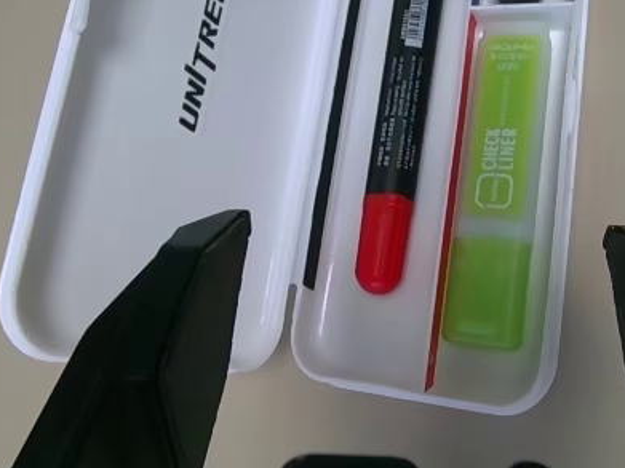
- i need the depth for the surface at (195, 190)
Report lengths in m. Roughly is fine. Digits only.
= 0.20
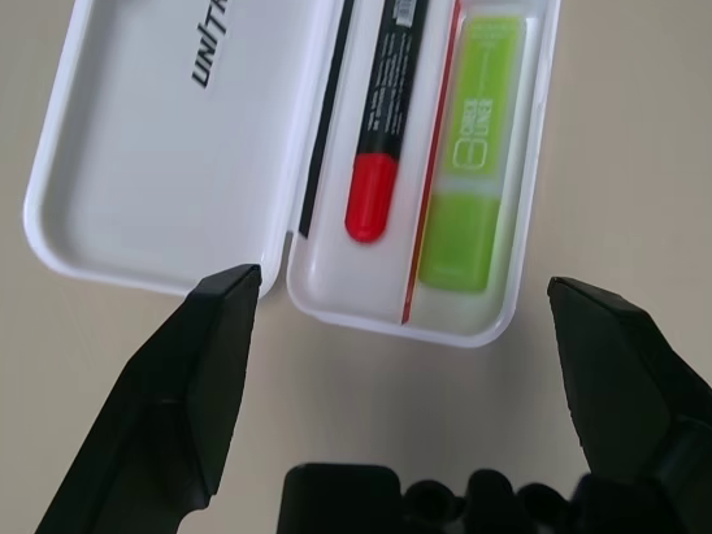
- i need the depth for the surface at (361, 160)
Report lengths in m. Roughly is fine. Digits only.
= 0.20
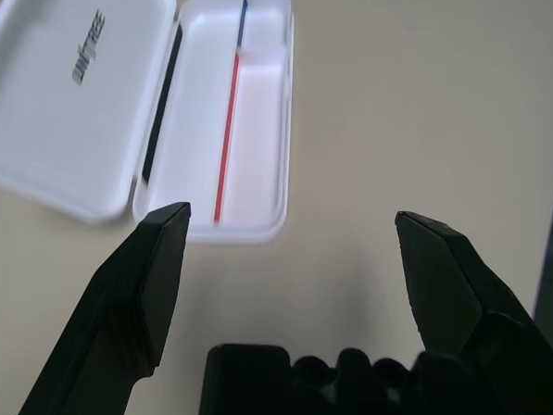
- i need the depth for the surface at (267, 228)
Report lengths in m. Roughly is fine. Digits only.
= 0.20
